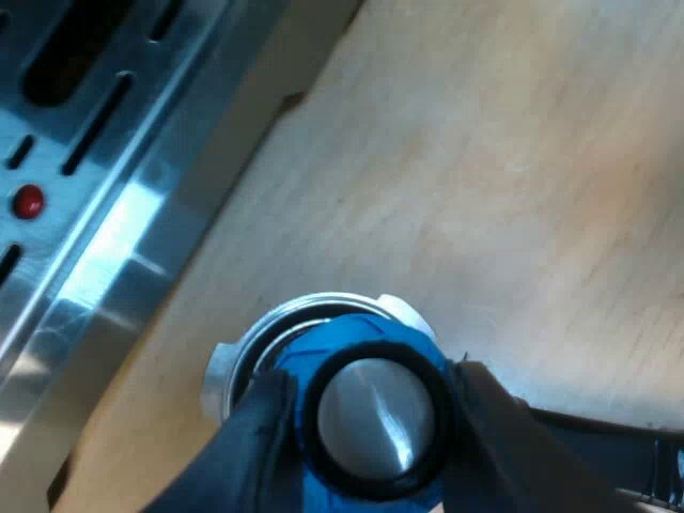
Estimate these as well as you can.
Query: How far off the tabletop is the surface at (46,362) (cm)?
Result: 5.3 centimeters
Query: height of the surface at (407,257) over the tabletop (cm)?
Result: 0.0 centimeters
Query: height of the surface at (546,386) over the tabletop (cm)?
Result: 0.0 centimeters
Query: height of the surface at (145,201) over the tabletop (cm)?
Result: 5.3 centimeters
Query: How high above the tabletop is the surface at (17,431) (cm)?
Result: 5.2 centimeters
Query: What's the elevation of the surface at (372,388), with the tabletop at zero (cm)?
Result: 13.8 centimeters
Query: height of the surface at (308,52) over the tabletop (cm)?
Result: 2.6 centimeters
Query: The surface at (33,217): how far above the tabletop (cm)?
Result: 5.7 centimeters
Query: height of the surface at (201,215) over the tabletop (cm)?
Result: 3.2 centimeters
